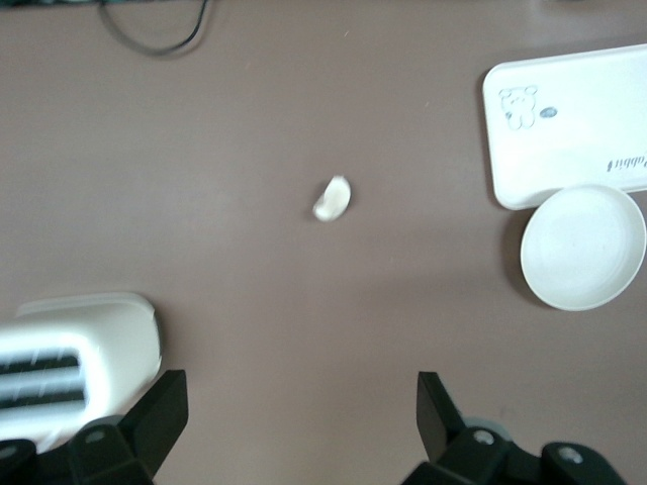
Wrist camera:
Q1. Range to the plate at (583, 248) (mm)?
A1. 625 mm.

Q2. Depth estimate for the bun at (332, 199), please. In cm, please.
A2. 57.9 cm.

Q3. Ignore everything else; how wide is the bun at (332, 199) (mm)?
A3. 42 mm.

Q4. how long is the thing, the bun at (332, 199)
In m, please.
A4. 0.072 m.

